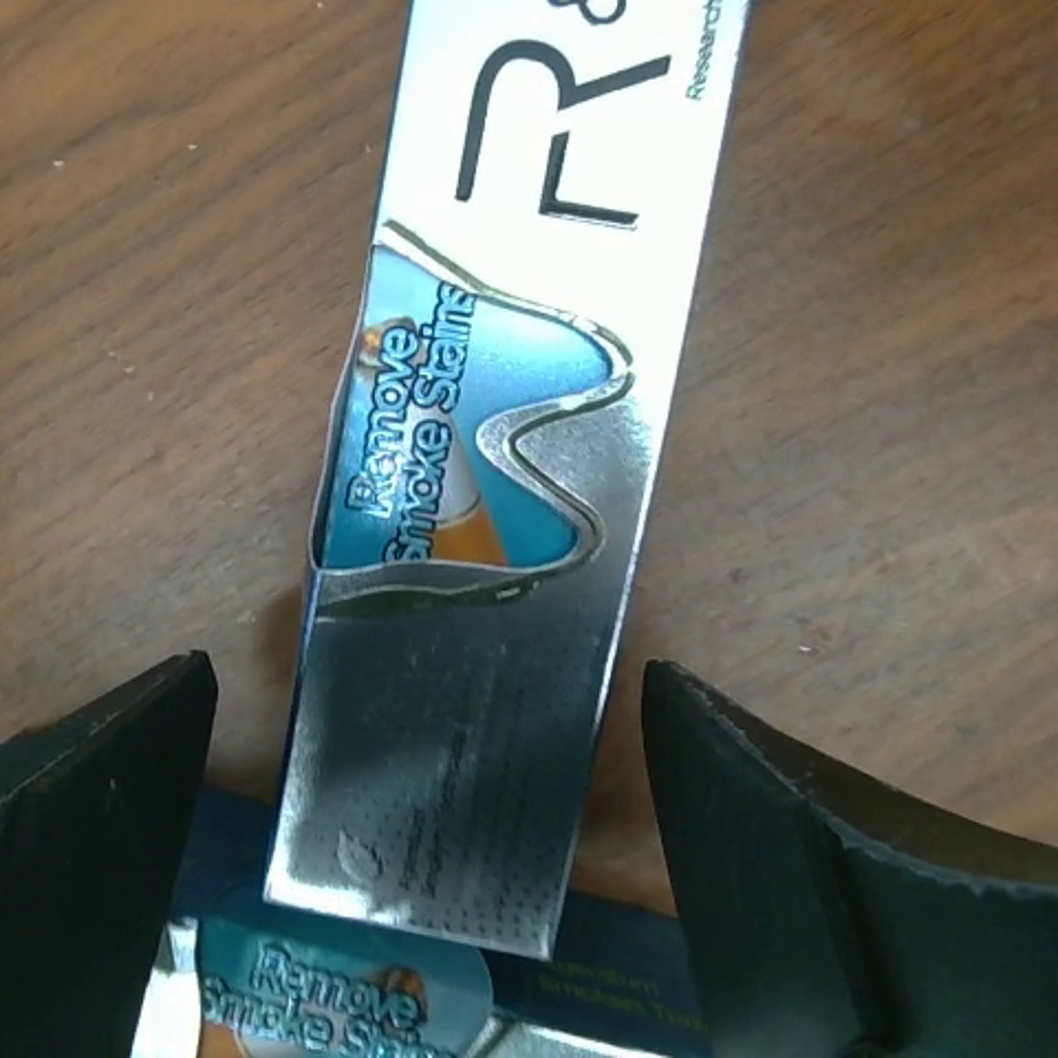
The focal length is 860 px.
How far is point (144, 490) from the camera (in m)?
0.168
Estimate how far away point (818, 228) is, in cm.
15.7
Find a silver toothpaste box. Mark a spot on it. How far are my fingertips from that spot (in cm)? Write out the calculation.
Where the fingertips would meet: pixel (424, 678), depth ≈ 14.8 cm
Silver toothpaste box: pixel (499, 413), depth ≈ 12.5 cm
Ahead = object depth - fingertip depth = 12.5 - 14.8 = -2.3 cm
Right of the fingertips ≈ 1.2 cm
Down from the fingertips ≈ -4.2 cm
Total distance = √(ahead² + right² + down²) = √((-2.3)² + 1.2² + (-4.2)²) = 4.9 cm
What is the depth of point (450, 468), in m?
0.126
